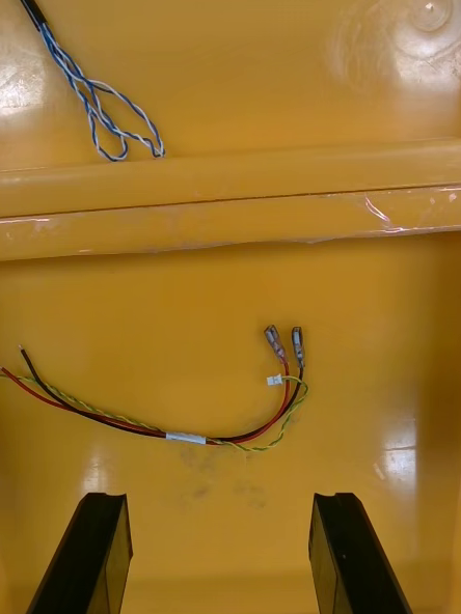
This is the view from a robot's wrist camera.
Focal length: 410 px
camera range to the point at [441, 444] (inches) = 10
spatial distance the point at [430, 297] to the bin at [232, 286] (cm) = 11
